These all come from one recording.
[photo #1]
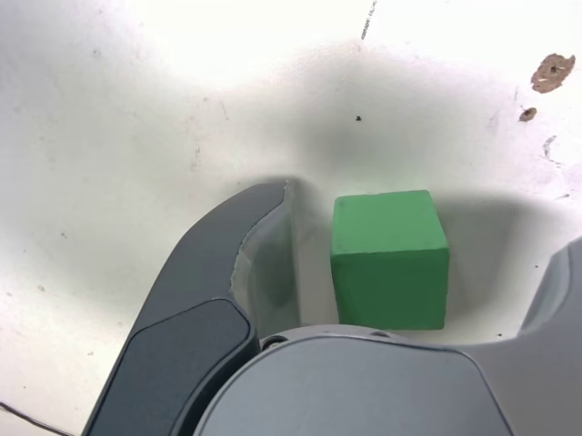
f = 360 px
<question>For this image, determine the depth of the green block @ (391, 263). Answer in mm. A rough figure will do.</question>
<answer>Close to 114 mm.</answer>
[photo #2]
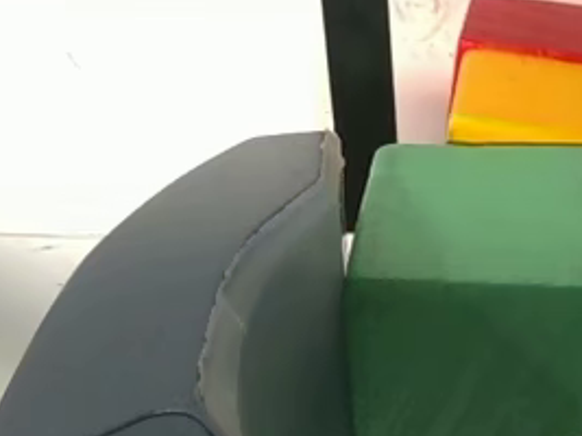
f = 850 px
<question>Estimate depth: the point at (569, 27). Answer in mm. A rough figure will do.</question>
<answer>197 mm.</answer>
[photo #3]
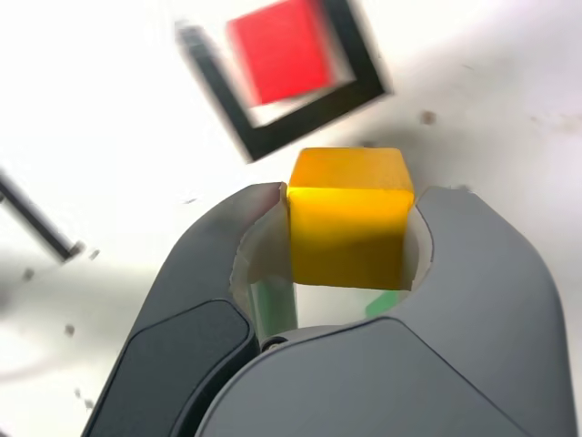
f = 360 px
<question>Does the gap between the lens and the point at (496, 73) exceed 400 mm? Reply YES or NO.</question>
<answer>NO.</answer>
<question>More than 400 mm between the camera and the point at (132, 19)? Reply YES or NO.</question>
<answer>NO.</answer>
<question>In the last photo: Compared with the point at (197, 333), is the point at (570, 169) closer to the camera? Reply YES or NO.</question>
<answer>NO.</answer>
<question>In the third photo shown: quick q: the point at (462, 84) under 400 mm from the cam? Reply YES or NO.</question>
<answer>YES.</answer>
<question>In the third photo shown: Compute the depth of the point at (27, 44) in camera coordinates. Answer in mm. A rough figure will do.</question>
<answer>Roughly 213 mm from the viewpoint.</answer>
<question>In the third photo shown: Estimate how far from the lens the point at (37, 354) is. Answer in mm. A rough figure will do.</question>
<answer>It's 360 mm away.</answer>
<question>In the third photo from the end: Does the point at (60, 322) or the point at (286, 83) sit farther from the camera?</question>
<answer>It would be the point at (60, 322).</answer>
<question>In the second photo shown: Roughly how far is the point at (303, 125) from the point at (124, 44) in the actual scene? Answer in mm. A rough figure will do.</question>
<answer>roughly 57 mm</answer>
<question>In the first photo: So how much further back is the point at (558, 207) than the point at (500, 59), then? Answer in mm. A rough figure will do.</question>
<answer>Close to 25 mm.</answer>
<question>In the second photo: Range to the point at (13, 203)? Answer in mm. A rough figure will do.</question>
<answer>Looks like 289 mm.</answer>
